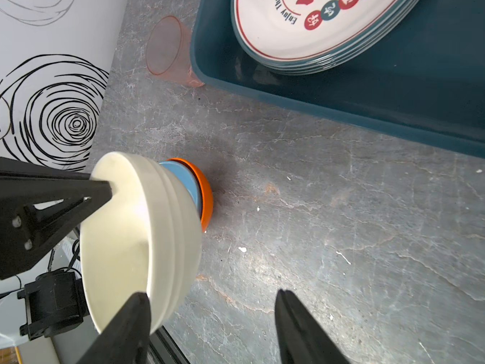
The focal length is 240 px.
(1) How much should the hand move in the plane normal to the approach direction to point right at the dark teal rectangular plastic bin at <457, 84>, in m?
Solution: Right 0.201 m; up 0.054 m.
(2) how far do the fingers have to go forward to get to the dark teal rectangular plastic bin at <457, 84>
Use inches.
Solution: Around 5.4 in.
